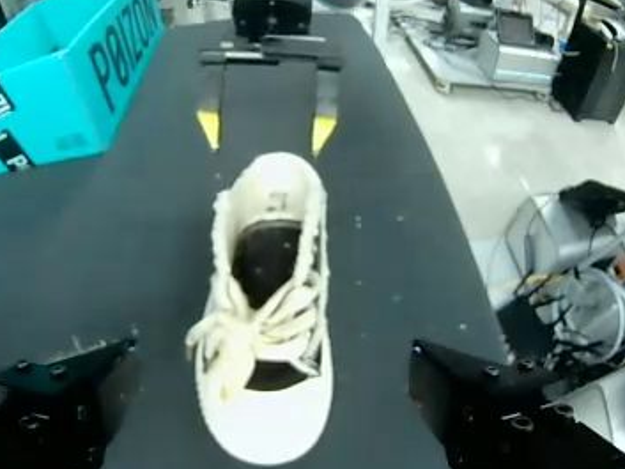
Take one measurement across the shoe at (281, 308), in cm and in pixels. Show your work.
Real span ≈ 7.5 cm
Endpoints: (206, 312), (325, 307)
Span in pixels = √((325 - 206)² + (312 - 307)²) = 119 px
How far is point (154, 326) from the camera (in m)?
0.303
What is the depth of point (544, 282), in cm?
81.2
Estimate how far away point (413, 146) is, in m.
0.432
